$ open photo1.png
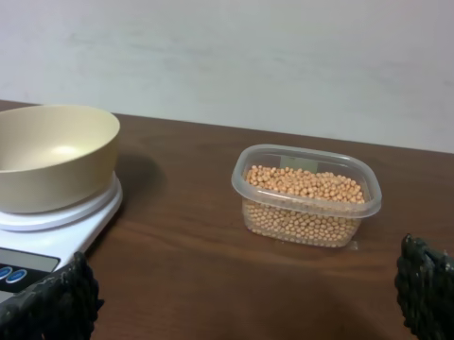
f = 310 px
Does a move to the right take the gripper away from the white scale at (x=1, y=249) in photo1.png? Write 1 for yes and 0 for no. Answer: 1
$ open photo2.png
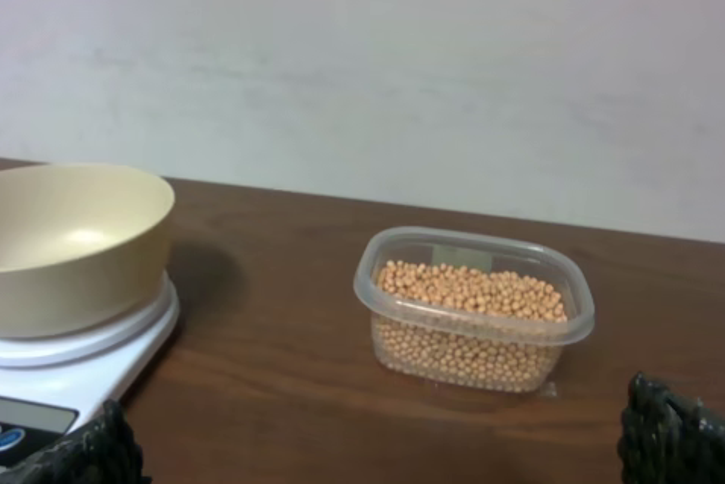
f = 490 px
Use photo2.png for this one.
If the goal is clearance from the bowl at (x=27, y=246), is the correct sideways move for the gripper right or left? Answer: right
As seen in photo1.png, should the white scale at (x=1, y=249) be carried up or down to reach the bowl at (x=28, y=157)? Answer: up
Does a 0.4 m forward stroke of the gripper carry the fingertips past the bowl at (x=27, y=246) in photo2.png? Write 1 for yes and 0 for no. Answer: 1
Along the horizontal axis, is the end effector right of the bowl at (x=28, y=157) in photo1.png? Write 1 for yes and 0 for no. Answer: 1
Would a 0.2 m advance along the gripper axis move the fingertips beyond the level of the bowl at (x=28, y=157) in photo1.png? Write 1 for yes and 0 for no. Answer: 0
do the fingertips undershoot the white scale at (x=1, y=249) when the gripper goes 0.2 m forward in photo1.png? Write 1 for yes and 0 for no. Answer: 0
